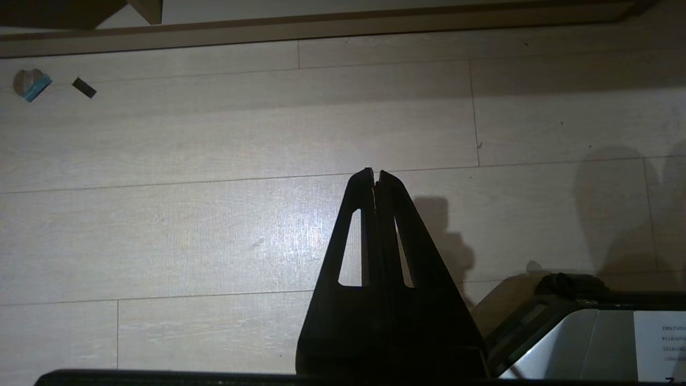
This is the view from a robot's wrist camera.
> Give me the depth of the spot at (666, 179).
59.8 centimetres.
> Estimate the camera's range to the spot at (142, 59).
63.6 centimetres.
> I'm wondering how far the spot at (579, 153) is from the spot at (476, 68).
23.3 centimetres.
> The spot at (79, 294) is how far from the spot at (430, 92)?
71.2 centimetres.
